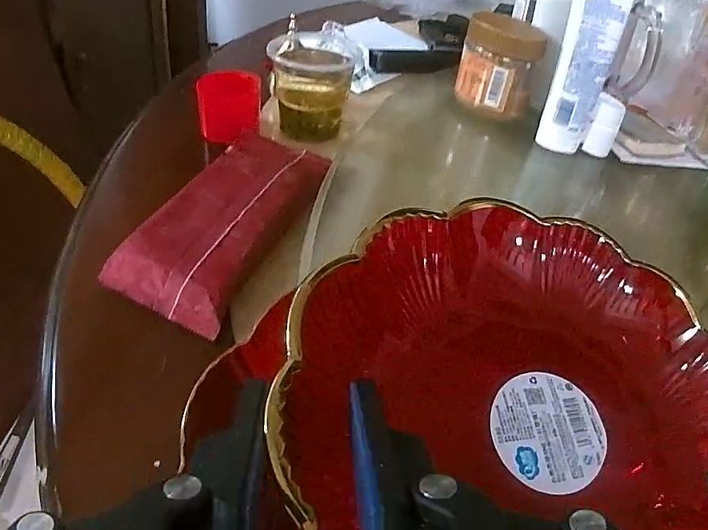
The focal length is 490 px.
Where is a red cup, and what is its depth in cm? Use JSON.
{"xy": [228, 103], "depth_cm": 38.3}
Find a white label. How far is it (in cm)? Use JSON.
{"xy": [549, 433], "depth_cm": 13.5}
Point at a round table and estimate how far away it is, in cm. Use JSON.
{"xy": [419, 173], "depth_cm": 37.7}
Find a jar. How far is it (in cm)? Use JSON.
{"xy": [500, 65], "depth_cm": 36.0}
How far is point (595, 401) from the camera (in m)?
0.14
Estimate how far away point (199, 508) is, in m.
0.07
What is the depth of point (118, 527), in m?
0.07
